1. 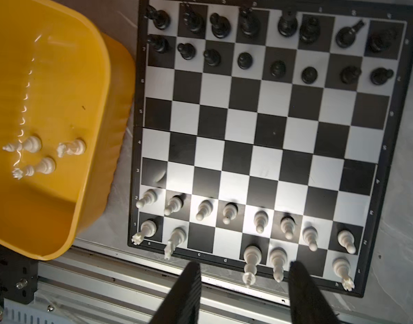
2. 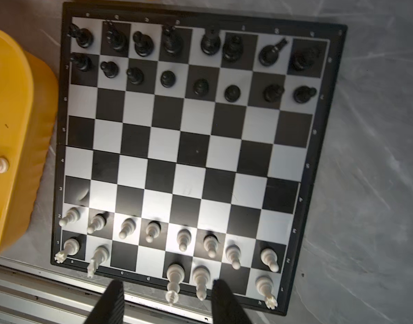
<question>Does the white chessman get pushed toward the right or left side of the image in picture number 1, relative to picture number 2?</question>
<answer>right</answer>
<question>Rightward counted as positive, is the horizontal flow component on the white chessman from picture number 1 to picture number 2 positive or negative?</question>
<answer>negative</answer>
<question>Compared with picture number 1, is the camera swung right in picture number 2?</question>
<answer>yes</answer>
